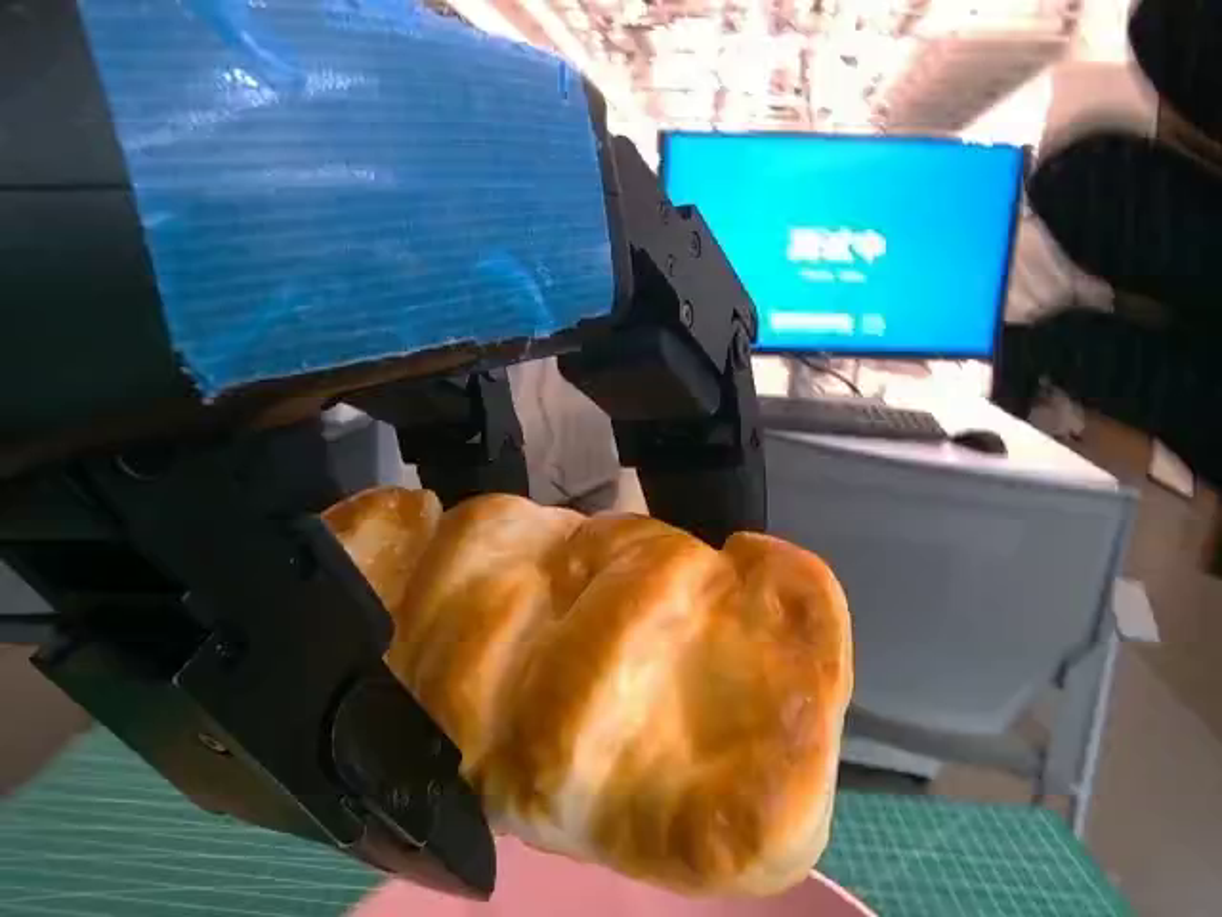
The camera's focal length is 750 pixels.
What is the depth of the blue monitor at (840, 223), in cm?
105.4
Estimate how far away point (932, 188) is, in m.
1.065
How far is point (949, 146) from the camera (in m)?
1.049
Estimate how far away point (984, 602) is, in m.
0.957
